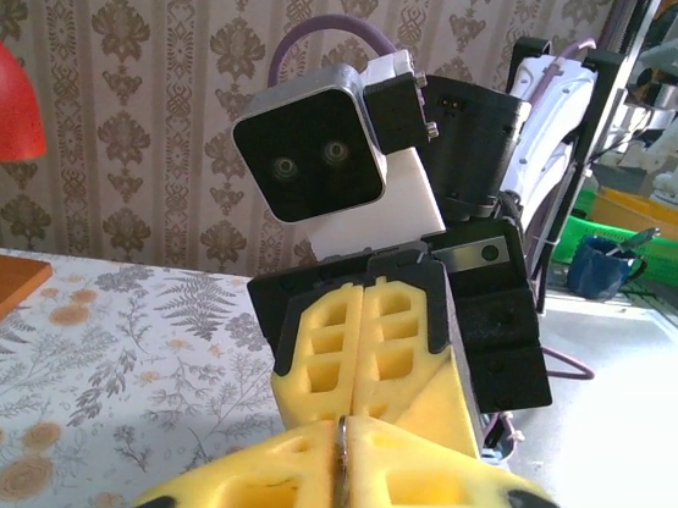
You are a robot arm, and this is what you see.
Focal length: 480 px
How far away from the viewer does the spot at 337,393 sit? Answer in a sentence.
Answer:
The picture puts the spot at 337,393 at a depth of 0.12 m.
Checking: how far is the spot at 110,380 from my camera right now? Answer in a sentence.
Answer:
The spot at 110,380 lies at roughly 0.46 m from the camera.
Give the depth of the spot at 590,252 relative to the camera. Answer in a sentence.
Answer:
In camera coordinates, the spot at 590,252 has a depth of 0.81 m.
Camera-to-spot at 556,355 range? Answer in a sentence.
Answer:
Along the camera's viewing axis, the spot at 556,355 is 0.59 m out.
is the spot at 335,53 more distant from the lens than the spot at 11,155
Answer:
yes
